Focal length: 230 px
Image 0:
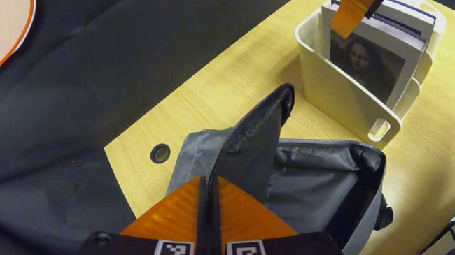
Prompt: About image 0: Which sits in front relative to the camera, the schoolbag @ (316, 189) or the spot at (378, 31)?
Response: The spot at (378, 31).

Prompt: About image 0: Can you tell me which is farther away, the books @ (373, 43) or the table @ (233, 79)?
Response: The table.

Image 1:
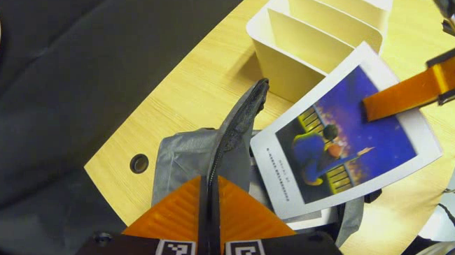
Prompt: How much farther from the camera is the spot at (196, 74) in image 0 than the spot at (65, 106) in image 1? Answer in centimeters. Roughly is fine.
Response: 22 centimetres.

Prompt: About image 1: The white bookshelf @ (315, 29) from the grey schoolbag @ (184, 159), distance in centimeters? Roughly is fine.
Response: 38 centimetres.

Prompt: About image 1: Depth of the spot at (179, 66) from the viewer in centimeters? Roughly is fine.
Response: 60 centimetres.

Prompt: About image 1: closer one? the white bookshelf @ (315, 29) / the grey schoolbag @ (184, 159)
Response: The white bookshelf.

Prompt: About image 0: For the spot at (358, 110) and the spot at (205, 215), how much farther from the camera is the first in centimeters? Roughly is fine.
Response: 23 centimetres.

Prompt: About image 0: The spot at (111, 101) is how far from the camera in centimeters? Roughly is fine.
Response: 45 centimetres.

